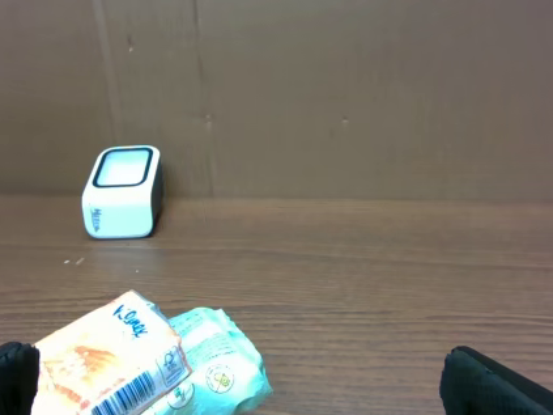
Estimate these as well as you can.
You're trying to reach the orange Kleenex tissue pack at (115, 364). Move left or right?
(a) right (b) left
b

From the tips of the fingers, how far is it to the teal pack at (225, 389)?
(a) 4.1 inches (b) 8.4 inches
a

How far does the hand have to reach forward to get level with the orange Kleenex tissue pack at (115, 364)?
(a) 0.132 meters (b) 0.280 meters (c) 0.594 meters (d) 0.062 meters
d

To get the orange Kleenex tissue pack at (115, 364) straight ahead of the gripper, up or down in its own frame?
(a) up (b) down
b

